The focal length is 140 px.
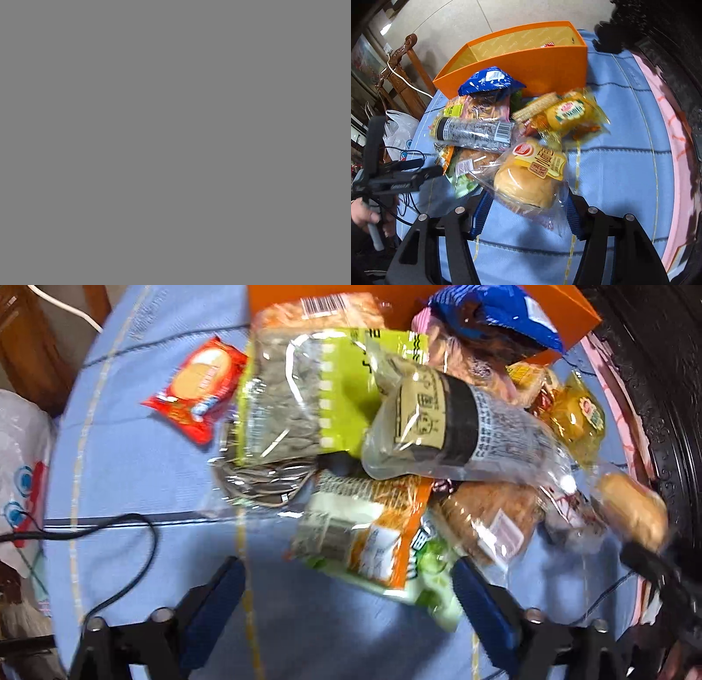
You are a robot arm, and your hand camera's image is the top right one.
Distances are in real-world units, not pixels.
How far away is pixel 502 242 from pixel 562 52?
32.1 centimetres

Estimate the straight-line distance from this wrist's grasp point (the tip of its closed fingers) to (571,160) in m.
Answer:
0.11

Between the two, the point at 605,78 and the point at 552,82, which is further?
the point at 605,78

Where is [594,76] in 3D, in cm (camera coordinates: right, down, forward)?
(16.8, -18.2, 26.8)

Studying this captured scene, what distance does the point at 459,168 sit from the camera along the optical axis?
18.8cm

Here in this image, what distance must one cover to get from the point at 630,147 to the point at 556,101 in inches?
6.25

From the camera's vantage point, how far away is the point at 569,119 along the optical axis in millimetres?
173

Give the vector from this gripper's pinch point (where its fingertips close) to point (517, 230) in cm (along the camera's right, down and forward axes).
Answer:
(-1.5, 9.0, 5.3)

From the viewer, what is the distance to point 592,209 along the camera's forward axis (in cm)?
7.4

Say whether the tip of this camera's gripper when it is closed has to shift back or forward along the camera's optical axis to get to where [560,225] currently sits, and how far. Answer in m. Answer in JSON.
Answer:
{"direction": "forward", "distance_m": 0.038}

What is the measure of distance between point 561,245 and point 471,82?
0.945 ft

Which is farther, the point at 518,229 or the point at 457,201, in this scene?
the point at 457,201

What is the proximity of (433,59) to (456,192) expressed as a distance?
72.0cm

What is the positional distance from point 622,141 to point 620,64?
0.28m

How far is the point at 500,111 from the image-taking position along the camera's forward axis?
217 millimetres

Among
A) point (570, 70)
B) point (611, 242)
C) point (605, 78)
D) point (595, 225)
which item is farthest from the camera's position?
point (605, 78)

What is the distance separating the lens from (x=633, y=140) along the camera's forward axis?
7.42 inches

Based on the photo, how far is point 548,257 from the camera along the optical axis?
0.15m

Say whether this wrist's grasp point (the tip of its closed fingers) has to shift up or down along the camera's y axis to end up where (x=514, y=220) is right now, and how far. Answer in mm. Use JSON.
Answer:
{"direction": "down", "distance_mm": 75}

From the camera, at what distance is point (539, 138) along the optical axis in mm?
221

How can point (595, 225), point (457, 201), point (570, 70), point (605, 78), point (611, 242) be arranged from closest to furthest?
point (595, 225) < point (611, 242) < point (570, 70) < point (457, 201) < point (605, 78)

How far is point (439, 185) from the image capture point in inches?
9.93

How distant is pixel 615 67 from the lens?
268 mm

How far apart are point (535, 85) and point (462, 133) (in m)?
0.17

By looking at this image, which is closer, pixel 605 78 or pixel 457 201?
pixel 457 201

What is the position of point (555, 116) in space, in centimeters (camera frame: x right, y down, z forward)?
(4.0, -4.6, 17.8)

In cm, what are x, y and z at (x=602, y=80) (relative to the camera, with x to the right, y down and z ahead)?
(18.2, -16.6, 25.7)
